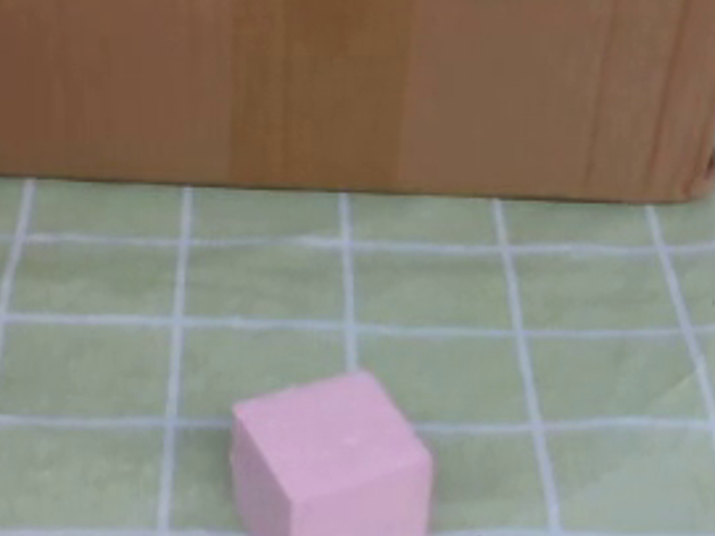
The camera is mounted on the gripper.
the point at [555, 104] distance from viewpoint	0.55 meters
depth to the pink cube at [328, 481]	0.40 meters
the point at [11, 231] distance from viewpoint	0.54 meters
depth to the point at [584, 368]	0.50 meters
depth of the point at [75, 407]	0.47 meters
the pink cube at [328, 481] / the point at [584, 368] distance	0.13 meters
